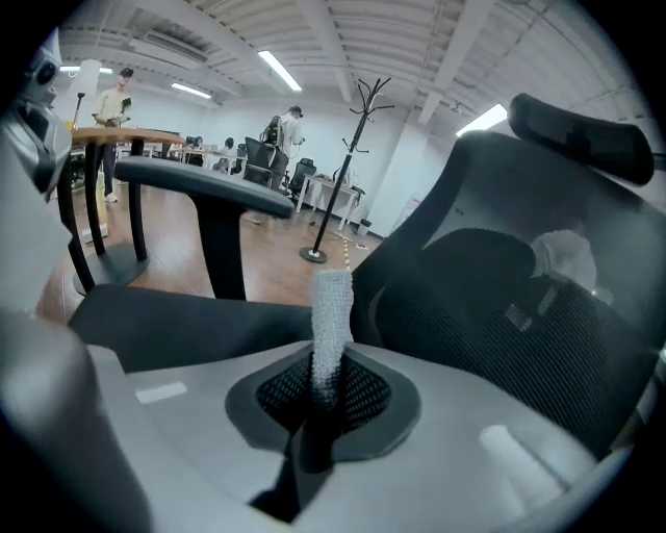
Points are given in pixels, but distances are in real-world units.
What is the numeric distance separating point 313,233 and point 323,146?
2279 millimetres

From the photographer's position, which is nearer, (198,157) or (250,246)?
(250,246)

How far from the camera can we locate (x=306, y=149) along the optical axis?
3070 mm

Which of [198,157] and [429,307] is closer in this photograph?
[429,307]

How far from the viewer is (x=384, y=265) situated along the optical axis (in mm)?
244

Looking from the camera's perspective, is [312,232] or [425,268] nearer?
[425,268]

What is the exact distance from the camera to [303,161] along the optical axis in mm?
3150

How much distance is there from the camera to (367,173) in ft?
9.796

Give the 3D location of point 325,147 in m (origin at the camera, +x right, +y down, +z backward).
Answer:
(-0.104, -2.503, -2.975)

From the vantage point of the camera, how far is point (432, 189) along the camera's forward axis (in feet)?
0.804

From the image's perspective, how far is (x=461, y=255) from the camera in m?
0.176

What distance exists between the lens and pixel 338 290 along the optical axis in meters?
0.095

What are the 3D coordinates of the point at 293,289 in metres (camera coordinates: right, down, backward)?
(-0.236, 0.180, -1.006)

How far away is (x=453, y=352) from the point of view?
14.4 centimetres

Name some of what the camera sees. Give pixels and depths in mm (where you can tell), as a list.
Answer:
- mesh backrest [519, 303]
- cloth [333, 318]: 88 mm

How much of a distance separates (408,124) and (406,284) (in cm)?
376.0

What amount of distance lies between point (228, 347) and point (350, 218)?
131.05 inches

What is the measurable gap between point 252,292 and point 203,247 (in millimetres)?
741
